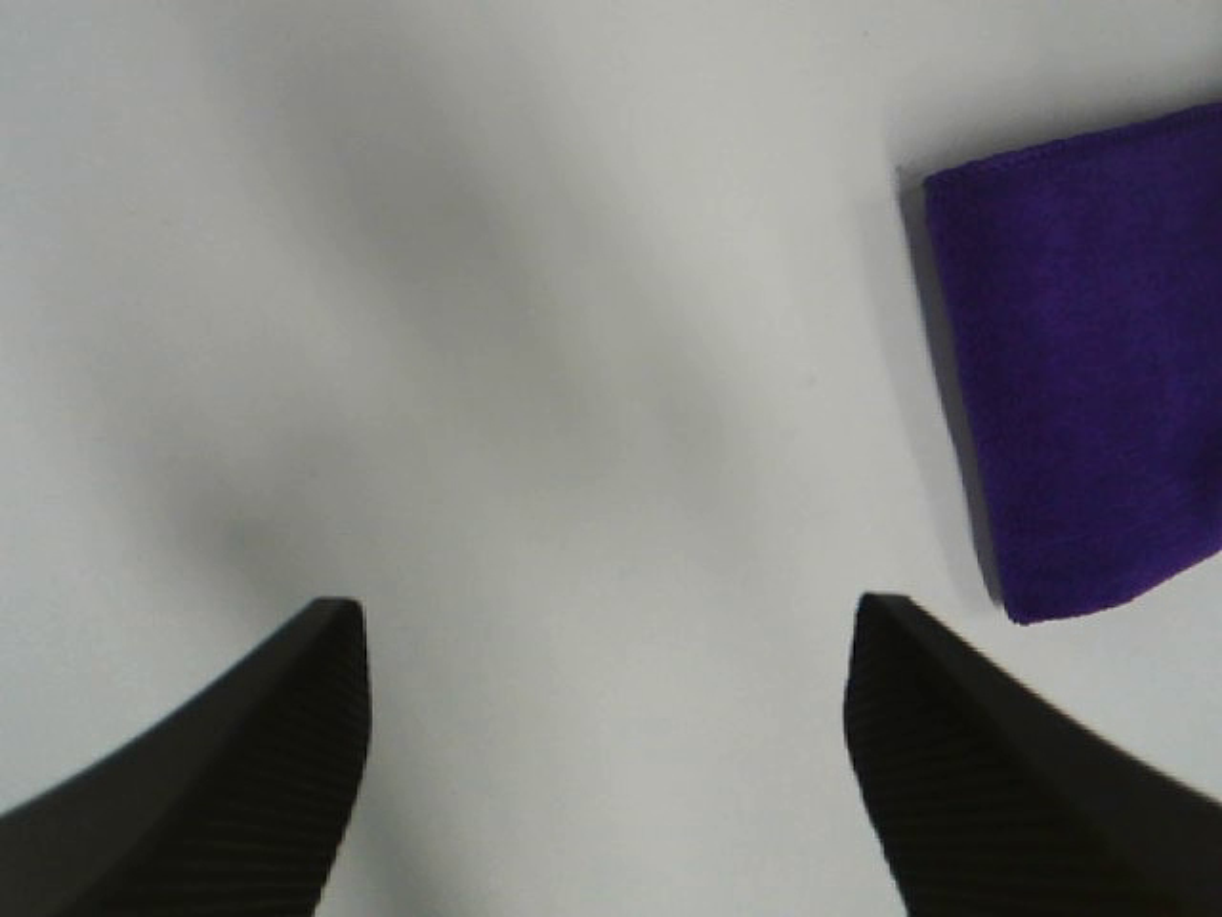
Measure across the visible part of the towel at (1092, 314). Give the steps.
True span ≈ 13.1 cm
Edges: (1058, 140), (1146, 590)
Span in the image = sqrt((1146 - 1058)^2 + (590 - 140)^2) = 459 px
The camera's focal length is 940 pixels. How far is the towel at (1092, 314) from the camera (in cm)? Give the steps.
Distance = focal length * true span / span in the image = 940 * 13.1 / 459 = 26.8 cm
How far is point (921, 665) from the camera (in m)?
0.098
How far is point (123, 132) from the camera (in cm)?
23.0
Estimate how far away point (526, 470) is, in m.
0.248
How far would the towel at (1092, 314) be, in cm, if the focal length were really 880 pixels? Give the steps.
Distance = focal length * true span / span in the image = 880 * 13.1 / 459 = 25.1 cm
